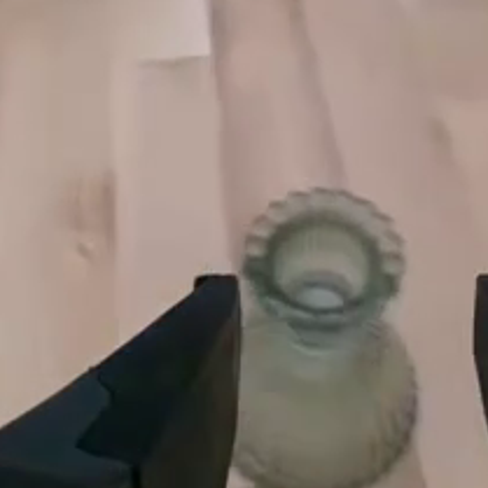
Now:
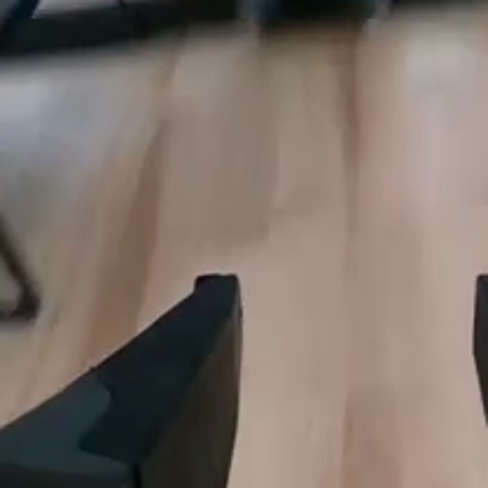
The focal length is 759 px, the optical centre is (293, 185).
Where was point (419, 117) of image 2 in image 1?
[10, 56]
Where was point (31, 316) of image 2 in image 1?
out of view
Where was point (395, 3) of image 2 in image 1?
out of view
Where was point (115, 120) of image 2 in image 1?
out of view
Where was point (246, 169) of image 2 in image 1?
out of view
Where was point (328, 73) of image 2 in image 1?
out of view
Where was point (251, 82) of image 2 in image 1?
out of view
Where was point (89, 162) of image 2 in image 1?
out of view
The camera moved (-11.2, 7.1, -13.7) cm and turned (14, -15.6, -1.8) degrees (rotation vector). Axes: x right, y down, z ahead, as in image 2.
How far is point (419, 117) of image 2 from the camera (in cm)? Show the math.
Same point in image 1: (10, 56)
Lens distortion: small
With the camera's turn undone = (10, 56) rotated by (-14, 15.6, 1.8) degrees = (232, 241)
Disparity in x = 232 - 419 = -187 px
Pixels from centre = 232 - 293 = -61 px
Depth = (focal length * move right - pixels from centre * move ahead) / disparity = (759 * (-11.2) - (-61) * (-13.7)) / (-187) = (-8500.8 - 835.7) / (-187) = -9336.5 / (-187) = 49.9 cm
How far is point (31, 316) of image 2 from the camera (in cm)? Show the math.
Same point in image 1: out of view, so can't triangulate
Estimated depth: about 41.8 cm
